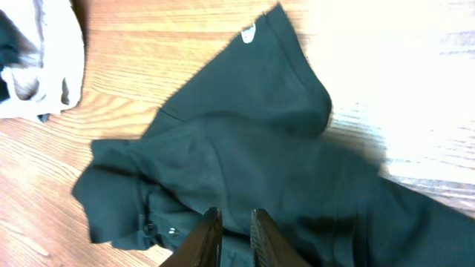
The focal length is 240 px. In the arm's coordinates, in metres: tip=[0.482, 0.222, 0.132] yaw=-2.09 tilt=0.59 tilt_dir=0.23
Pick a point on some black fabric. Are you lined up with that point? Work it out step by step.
Black fabric: pixel (231, 153)
Where the gripper would land: (297, 171)
Gap right in the picture: about -0.063 m
Gap up in the picture: about 0.014 m
Picture right, in the arm's axes = (cos(yaw), sin(yaw)) = (cos(-2.09), sin(-2.09)) = (-0.496, -0.868)
Picture up, in the arm's axes = (-sin(yaw), cos(yaw)) = (0.868, -0.496)
Move = gap right * picture right + gap up * picture up = -0.063 * (-0.496, -0.868) + 0.014 * (0.868, -0.496) = (0.043, 0.048) m
Goal = tip + move = (0.482, 0.222) + (0.043, 0.048) = (0.525, 0.270) m
Distance to move = sqrt(0.043^2 + 0.048^2) = 0.064 m
Lined up (within 0.02 m)? 0.064 >= 0.02, so no
